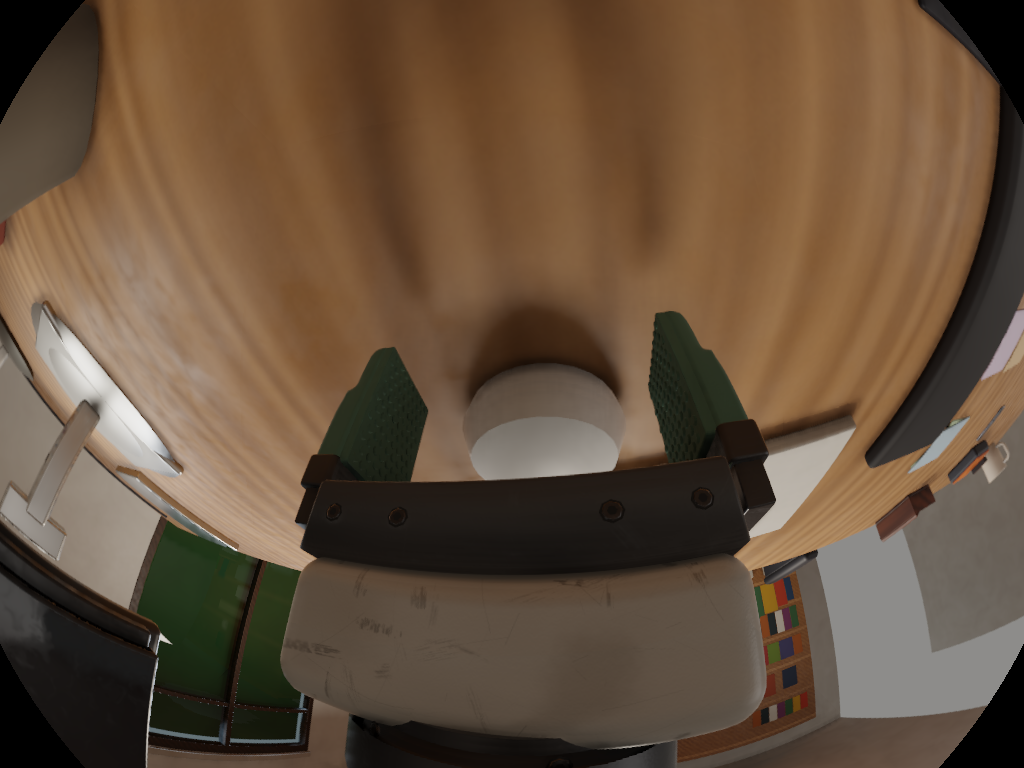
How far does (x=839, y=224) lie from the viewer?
0.310 feet

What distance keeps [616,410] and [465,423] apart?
0.077 metres

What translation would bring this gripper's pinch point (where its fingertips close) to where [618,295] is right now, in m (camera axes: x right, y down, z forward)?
(0.039, -0.031, 0.006)

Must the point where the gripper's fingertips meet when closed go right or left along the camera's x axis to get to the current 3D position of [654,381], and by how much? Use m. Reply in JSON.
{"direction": "right", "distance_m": 0.047}

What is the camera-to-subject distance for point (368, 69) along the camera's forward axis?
0.075 meters

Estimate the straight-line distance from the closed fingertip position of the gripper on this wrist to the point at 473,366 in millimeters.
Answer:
46

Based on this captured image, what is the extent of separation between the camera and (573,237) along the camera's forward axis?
4.75 inches

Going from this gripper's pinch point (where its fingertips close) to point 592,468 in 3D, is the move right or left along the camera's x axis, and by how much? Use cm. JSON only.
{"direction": "right", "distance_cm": 3.4}

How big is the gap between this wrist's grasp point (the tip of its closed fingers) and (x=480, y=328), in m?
0.035

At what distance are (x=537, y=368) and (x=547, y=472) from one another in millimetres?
51

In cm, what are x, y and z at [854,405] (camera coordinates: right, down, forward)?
(26.7, 1.7, 17.5)

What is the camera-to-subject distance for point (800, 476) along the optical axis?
22.1 centimetres

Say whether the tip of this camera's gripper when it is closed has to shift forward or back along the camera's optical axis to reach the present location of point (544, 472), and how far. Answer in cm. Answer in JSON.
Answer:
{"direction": "forward", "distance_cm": 3.3}

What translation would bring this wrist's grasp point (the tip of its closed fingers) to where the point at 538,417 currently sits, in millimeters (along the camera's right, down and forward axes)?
(6, 21, 17)

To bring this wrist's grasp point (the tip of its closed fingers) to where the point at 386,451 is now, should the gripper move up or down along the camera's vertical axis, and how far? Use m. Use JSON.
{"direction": "down", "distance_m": 0.029}

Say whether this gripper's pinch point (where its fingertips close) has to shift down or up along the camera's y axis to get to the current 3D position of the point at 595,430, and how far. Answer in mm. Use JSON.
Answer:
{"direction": "down", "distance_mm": 27}

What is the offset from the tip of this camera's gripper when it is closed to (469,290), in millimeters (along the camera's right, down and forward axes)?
(-23, -32, 9)

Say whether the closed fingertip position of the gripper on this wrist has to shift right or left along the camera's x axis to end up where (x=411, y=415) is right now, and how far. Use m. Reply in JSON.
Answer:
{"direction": "left", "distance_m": 0.046}

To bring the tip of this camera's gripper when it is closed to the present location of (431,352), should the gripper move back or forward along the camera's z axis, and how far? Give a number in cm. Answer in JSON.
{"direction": "forward", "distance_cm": 3.4}
